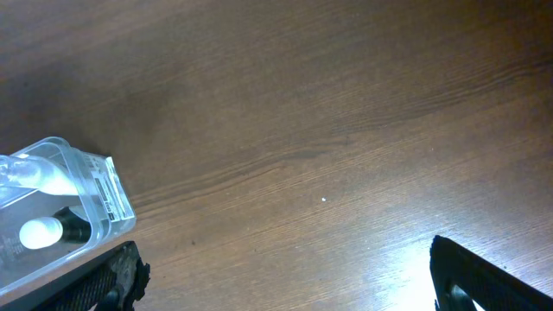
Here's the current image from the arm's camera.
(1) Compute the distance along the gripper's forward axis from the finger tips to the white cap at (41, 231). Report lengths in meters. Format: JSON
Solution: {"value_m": 0.15}
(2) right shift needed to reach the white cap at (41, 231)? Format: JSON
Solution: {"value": false}
